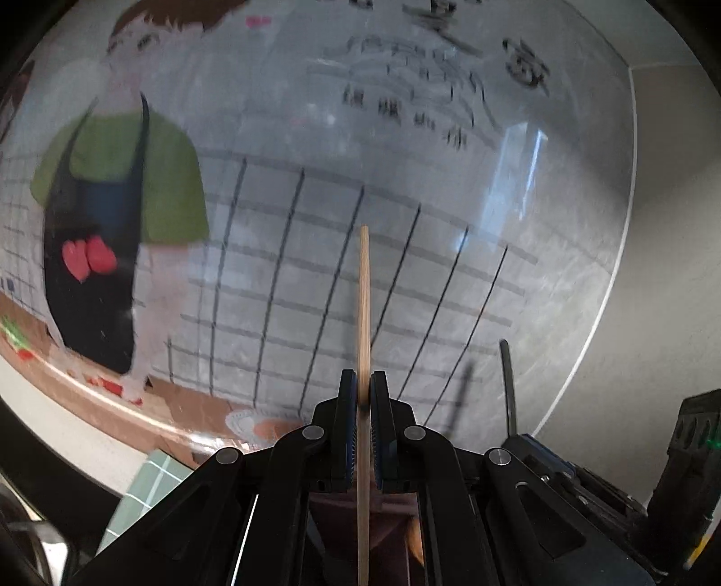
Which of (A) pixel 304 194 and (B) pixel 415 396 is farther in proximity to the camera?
(B) pixel 415 396

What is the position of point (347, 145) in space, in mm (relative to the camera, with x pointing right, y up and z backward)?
(-9, 103, -158)

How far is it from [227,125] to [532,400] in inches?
15.52

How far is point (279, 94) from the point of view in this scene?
5.45 inches

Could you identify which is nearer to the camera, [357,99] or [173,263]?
[357,99]

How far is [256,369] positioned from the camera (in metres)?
0.205

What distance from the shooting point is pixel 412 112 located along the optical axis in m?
0.154

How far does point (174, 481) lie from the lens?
0.189 metres

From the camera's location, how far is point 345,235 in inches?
7.05

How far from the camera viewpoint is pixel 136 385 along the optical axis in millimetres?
195

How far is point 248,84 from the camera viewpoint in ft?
0.431

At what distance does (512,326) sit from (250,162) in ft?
0.813

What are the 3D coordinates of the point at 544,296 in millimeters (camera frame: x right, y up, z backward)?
(171, 8, -219)

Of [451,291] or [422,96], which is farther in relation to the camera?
[451,291]

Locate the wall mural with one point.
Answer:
[126, 189]

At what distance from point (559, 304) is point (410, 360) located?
0.540ft

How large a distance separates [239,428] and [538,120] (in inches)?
15.26

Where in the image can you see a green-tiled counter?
(147, 487)

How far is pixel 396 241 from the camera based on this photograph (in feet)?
0.608
